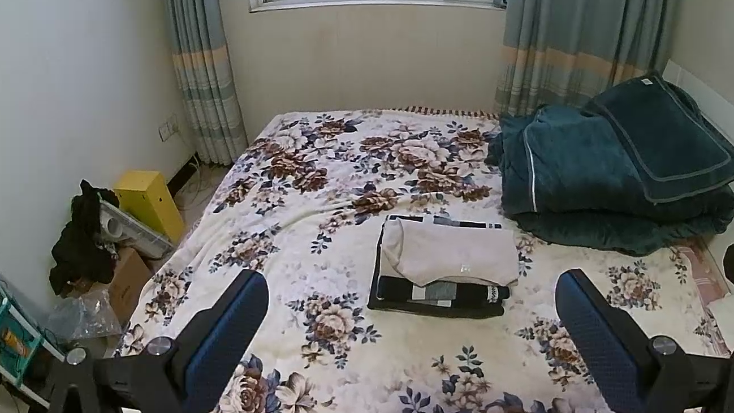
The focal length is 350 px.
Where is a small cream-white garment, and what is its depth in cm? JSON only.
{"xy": [425, 253], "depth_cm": 74.1}
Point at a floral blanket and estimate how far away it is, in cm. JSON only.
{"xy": [350, 411], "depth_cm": 57.1}
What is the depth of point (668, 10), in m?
1.185
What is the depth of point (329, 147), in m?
1.331
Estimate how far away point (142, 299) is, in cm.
73.9
